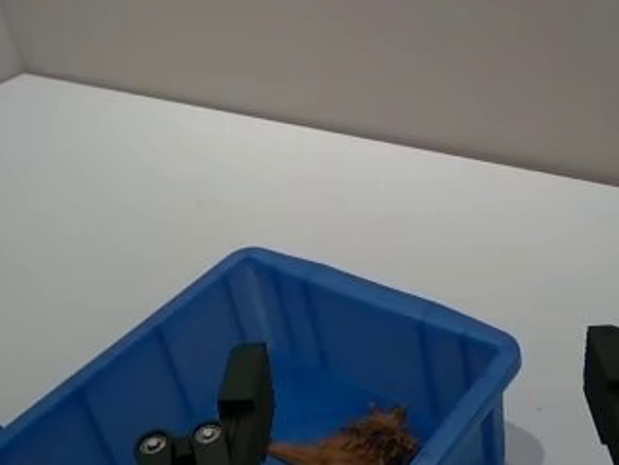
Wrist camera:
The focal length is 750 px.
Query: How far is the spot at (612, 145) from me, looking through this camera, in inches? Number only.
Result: 20.7
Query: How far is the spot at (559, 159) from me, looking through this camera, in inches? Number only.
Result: 22.2
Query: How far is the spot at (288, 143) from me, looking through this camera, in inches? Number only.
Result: 27.3
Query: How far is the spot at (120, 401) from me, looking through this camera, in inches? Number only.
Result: 15.2
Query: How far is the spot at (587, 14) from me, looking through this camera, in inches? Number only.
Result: 19.0
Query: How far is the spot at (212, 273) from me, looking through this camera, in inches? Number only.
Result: 16.6
